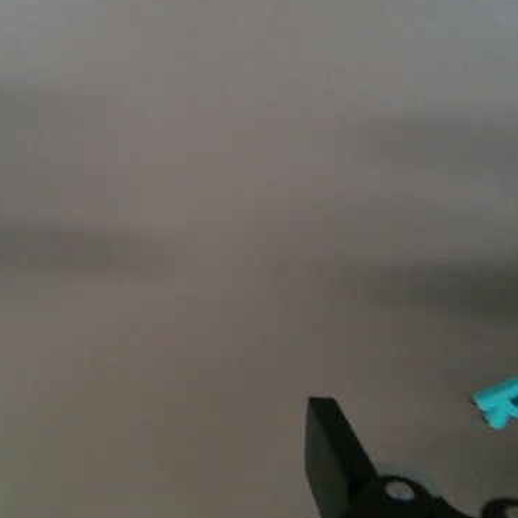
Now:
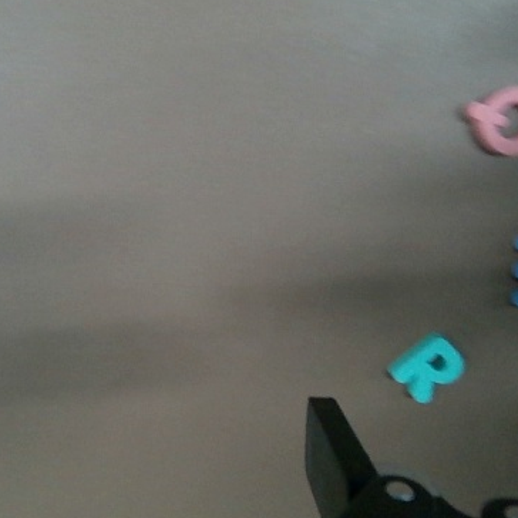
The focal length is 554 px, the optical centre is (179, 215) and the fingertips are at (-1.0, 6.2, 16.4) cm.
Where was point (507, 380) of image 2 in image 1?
out of view
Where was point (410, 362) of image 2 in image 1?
[494, 396]
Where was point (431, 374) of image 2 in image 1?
[509, 409]
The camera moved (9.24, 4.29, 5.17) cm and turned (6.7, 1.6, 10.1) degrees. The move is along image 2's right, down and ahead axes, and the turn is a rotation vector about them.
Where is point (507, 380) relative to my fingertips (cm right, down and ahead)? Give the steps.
Match in image 1: out of view, so can't triangulate
Depth by eye ≈ 29.9 cm
Right of the camera ≈ 17.9 cm
Down from the camera ≈ 9.0 cm
Offset = (right, down, depth) - fingertips = (17.9, 9.0, 29.9) - (-1.0, 6.2, 16.4) = (18.9, 2.8, 13.5) cm
Between the fingers? no
